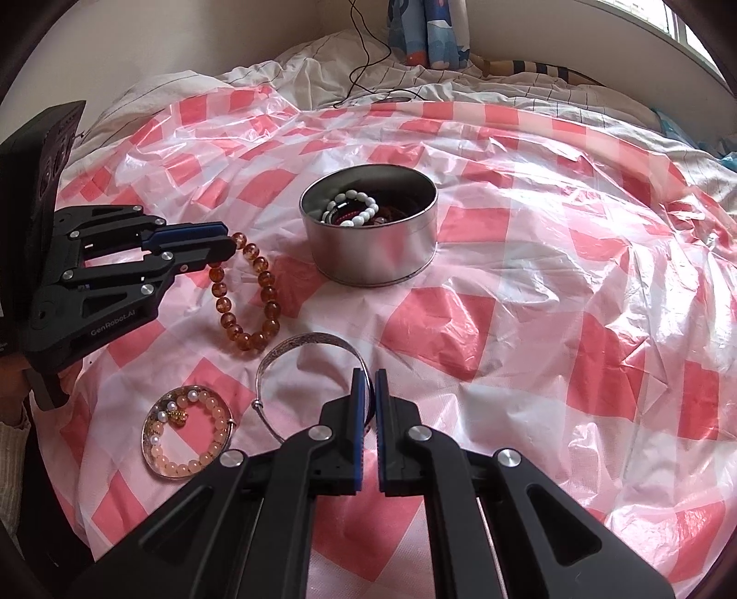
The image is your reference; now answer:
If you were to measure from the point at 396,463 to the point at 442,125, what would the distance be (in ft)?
1.397

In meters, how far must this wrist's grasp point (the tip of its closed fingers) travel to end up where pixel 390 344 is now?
0.033

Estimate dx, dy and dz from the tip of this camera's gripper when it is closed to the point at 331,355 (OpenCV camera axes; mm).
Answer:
(-23, -11, 30)

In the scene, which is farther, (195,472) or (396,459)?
(195,472)

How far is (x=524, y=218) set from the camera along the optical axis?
20.4cm

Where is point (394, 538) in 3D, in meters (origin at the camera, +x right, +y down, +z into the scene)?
(0.010, 0.094, 0.089)

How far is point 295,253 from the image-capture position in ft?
0.739

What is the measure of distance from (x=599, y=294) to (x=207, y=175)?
1.599 ft

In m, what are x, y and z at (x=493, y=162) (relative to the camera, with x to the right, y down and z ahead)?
(0.148, -0.177, 0.286)

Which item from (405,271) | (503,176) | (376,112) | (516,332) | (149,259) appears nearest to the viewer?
(149,259)

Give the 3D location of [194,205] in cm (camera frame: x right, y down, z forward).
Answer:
(-23.8, -14.1, 31.2)

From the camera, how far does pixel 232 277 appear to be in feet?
0.734

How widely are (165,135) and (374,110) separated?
1.282ft

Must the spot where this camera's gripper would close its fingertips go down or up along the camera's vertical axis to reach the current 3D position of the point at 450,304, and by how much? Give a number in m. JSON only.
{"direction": "up", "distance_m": 0.039}

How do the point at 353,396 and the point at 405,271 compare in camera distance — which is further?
the point at 405,271

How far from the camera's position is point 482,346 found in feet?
0.488

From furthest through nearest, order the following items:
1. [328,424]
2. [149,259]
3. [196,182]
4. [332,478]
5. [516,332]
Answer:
[196,182]
[516,332]
[149,259]
[328,424]
[332,478]

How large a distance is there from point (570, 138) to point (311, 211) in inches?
15.74

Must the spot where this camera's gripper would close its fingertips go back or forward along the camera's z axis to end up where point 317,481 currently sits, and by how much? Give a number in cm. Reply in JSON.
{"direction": "back", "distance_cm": 6.5}

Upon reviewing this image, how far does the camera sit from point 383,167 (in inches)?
8.59

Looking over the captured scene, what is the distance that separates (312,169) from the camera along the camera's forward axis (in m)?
0.288

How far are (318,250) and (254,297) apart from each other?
6.2 centimetres

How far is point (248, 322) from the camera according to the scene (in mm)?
190

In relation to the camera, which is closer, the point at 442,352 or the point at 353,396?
the point at 353,396

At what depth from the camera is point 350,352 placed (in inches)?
6.20

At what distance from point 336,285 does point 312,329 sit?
39 mm

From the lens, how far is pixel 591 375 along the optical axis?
11.9 cm
